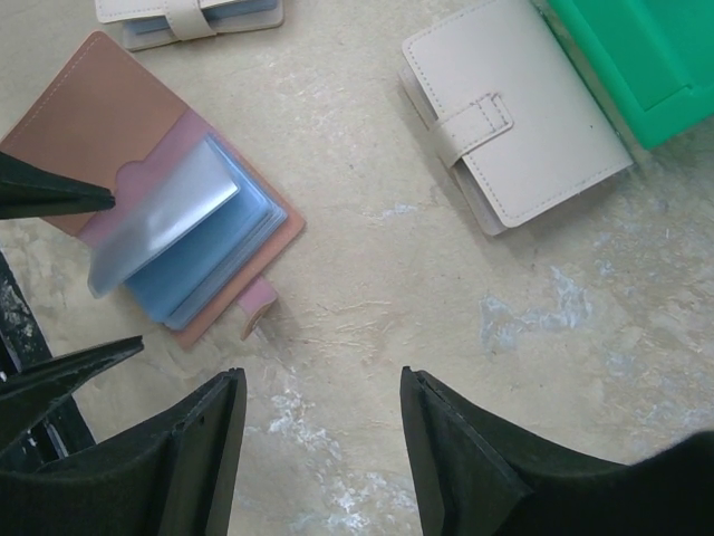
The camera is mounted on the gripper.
Camera distance of the spot at pixel (68,24)?
=> Roughly 30.6 centimetres
The green bin seen at (697,56) — depth?
=> Roughly 21.4 centimetres
What distance is the spot at pixel (147,158) from the camera at?
=> Roughly 27.1 centimetres
Checking: how far is the spot at pixel (335,145) from my camera right now?
=> Roughly 27.6 centimetres
For my depth test, please say which of the spot at pixel (530,472) and the spot at pixel (373,103) is the farther object.
=> The spot at pixel (373,103)
What depth does the camera see the spot at pixel (604,297) at?
=> Roughly 25.2 centimetres
quick q: the spot at pixel (341,420) under 57 centimetres from the cam?
=> Yep
